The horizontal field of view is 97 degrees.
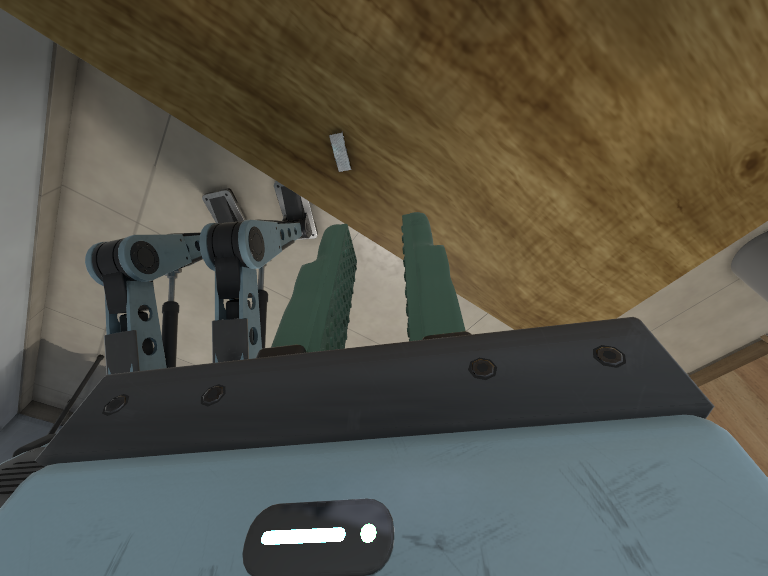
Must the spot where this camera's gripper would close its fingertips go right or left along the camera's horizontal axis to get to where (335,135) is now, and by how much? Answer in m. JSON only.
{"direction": "left", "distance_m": 0.030}

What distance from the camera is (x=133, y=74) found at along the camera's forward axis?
0.700 feet

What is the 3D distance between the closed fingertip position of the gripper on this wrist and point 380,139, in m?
0.116

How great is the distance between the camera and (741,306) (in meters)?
1.293

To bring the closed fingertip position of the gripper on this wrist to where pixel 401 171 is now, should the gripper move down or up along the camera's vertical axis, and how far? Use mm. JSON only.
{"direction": "up", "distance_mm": 63}

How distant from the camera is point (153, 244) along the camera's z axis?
2.310 feet

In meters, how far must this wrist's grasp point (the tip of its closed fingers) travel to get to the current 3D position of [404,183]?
0.118

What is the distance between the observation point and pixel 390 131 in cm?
23.2

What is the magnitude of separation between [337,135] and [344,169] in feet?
0.075

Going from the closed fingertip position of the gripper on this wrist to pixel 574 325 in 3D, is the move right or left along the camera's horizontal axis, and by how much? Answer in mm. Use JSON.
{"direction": "right", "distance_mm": 38}

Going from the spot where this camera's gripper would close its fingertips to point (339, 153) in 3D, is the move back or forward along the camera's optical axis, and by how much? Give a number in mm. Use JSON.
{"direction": "forward", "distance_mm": 85}

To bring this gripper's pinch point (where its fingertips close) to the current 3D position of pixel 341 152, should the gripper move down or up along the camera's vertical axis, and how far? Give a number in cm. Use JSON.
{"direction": "up", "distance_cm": 7.2}

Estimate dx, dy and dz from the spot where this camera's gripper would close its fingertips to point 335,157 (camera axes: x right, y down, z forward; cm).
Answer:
(-3.1, -6.9, 8.7)

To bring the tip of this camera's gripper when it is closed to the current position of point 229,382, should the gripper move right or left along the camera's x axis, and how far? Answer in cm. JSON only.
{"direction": "left", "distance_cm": 2.8}

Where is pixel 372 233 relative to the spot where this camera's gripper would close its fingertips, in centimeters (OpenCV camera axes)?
(-0.7, -2.3, 12.8)

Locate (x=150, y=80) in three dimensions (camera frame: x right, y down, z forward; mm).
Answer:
(-147, -131, 215)

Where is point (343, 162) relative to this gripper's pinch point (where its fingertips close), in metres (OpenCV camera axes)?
(-0.026, -0.066, 0.089)

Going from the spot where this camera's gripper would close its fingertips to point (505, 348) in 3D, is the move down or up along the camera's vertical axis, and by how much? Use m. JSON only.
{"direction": "down", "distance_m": 0.033}
